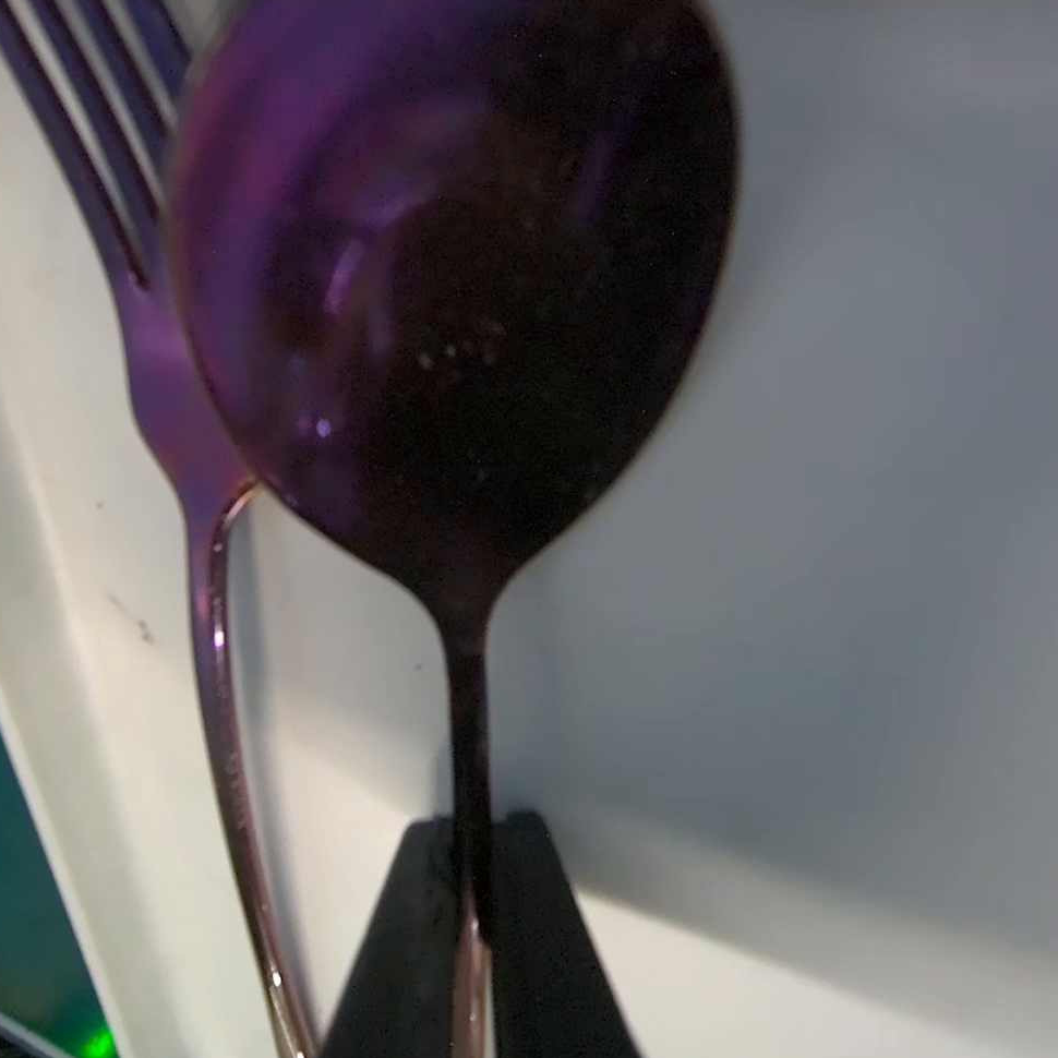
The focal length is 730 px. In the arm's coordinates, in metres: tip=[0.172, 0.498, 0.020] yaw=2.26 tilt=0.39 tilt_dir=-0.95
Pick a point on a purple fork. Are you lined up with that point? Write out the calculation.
Purple fork: pixel (163, 367)
Spot straight below the gripper: (490, 898)
Error right in the image: about -0.039 m
Error up in the image: about 0.062 m
Image right, in the arm's axes = (cos(yaw), sin(yaw)) = (cos(2.26), sin(2.26)) = (-0.636, 0.772)
Image up, in the arm's axes = (-sin(yaw), cos(yaw)) = (-0.772, -0.636)
Move = error right * image right + error up * image up = -0.039 * (-0.636, 0.772) + 0.062 * (-0.772, -0.636) = (-0.023, -0.070) m
New position = tip + move = (0.172, 0.498) + (-0.023, -0.070) = (0.149, 0.428) m
Distance to move = sqrt((-0.023)^2 + (-0.070)^2) = 0.074 m
Lined up (within 0.02 m)? 0.074 >= 0.02, so no
